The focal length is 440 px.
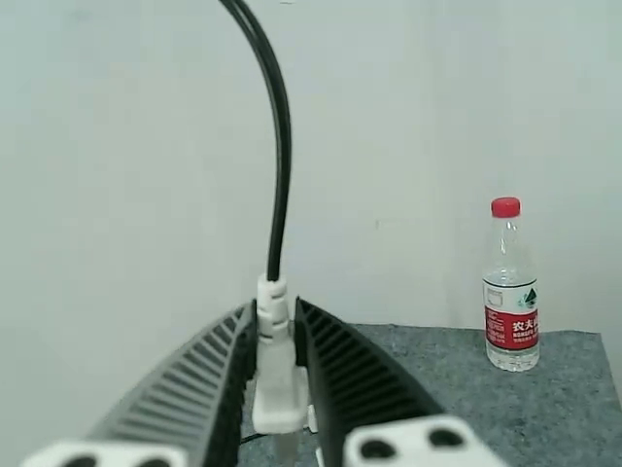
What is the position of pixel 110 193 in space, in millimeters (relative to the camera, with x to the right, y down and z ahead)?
(-286, -59, 635)

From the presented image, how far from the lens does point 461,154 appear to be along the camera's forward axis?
624 millimetres

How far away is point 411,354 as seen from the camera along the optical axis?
0.657 m

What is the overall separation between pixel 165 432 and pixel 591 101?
25.21 inches

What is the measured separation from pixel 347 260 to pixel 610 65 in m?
0.446

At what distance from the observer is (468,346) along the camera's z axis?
64.8 centimetres

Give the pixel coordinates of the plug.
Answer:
(274, 380)

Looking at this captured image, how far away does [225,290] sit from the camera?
847 mm

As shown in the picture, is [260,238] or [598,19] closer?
[598,19]

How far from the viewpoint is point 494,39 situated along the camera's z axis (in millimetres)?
565

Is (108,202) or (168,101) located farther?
(168,101)

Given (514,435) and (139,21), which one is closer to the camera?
(514,435)

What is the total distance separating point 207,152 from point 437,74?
1.303ft

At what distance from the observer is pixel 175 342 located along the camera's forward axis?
2.383 ft

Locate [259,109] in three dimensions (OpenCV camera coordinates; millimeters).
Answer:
(-80, -201, 708)

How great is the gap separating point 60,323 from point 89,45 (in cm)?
37.7

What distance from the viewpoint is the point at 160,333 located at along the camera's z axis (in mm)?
702

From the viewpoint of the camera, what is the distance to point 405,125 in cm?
63.6

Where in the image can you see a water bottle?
(510,287)
